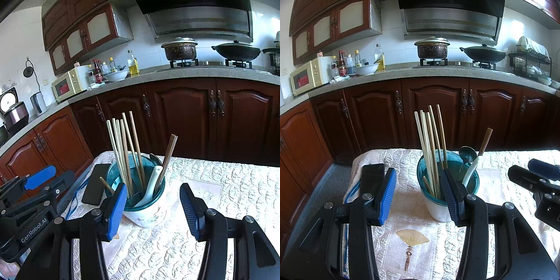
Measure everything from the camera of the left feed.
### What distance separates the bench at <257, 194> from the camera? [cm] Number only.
20.9

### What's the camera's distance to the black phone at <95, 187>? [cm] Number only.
40.7

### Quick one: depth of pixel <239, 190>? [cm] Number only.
24.2

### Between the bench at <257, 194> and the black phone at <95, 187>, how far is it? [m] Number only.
0.484

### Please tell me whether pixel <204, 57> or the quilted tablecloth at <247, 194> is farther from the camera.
pixel <204, 57>

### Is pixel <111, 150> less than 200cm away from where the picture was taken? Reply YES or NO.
YES

